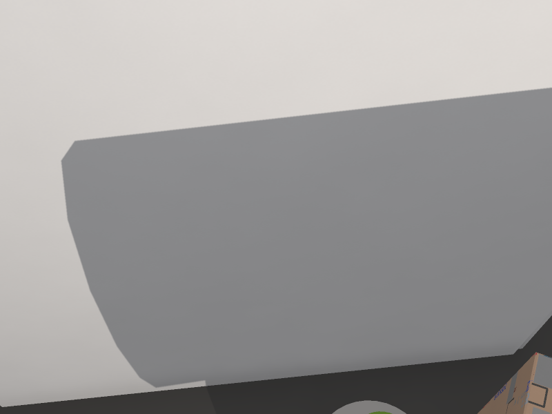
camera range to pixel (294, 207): 11.8 inches.
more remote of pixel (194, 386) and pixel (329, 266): Pixel (194, 386).
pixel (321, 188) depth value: 11.4 inches.
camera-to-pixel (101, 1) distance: 7.6 inches.
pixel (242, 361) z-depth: 18.4 inches.
